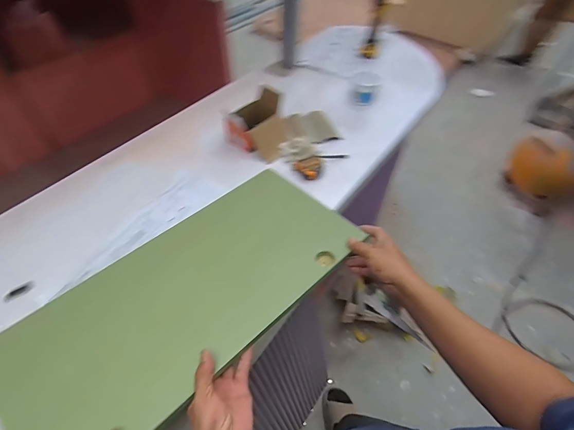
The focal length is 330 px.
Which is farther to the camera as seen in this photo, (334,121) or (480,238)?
(480,238)

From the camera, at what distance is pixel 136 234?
2.379 feet

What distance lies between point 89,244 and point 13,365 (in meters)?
0.261

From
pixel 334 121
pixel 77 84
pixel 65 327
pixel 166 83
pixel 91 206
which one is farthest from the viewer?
pixel 166 83

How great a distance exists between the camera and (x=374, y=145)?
3.370 ft

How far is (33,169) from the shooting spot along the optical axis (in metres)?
2.194

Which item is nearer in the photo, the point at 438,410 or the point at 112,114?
the point at 438,410

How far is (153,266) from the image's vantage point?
75.9 cm

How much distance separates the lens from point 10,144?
1.995 metres

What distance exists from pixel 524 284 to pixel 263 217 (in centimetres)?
158.1

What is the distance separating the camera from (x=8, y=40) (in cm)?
172.5

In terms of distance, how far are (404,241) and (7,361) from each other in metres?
1.693

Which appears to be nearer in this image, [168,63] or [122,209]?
[122,209]

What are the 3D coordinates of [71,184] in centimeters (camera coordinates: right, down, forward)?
(-49.2, -7.0, 75.1)

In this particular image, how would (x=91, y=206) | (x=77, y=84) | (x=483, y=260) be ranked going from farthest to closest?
1. (x=77, y=84)
2. (x=483, y=260)
3. (x=91, y=206)

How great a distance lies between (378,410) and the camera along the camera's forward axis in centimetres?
128.9

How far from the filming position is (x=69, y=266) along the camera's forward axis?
68.4 centimetres

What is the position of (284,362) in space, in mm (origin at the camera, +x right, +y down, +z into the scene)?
(-9, 572, 1271)

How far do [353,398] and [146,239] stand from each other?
1.046 metres

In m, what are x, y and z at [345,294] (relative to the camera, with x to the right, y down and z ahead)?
(0.265, 0.360, 1.479)

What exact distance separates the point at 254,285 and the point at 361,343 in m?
0.839

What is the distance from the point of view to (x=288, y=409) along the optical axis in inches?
48.96

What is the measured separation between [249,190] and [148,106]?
2.191m
